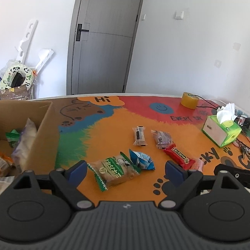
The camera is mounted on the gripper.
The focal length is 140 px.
### depth from camera for the yellow tape roll seen at x=189, y=100
Measure in millimetres. Return JSON.
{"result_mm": 570}

### How wide does the hand have to open to take the blue packet seen at x=141, y=160? Measure in millimetres. Return JSON.
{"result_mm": 27}

### Find the distance between the small dark bar seen at x=139, y=135 and the camera. Measure in millimetres. Return JSON.
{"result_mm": 325}

